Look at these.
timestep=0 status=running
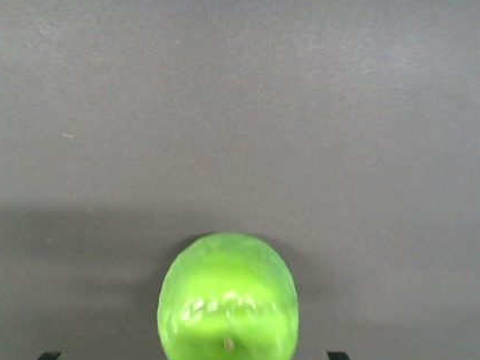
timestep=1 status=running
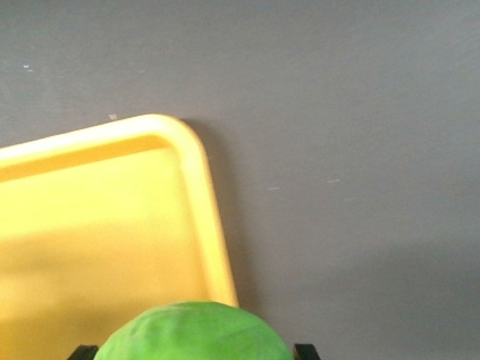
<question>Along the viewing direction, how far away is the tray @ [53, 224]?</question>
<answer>35 centimeters</answer>
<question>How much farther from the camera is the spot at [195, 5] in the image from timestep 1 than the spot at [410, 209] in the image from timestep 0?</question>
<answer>6 centimeters</answer>
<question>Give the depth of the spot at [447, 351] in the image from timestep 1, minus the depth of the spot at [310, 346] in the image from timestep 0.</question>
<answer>5 centimeters</answer>
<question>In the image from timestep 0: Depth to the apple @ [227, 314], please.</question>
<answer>17 centimeters</answer>
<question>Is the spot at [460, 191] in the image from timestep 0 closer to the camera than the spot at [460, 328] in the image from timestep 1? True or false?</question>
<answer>true</answer>
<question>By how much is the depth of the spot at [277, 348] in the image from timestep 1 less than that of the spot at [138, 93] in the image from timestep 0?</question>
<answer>12 centimeters</answer>
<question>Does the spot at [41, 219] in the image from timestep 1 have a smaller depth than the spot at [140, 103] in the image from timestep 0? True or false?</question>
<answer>false</answer>
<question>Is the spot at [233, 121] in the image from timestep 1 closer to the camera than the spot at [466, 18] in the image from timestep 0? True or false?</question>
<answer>false</answer>
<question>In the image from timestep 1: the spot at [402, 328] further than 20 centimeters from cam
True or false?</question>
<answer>true</answer>
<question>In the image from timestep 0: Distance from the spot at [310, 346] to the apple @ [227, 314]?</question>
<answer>11 centimeters</answer>
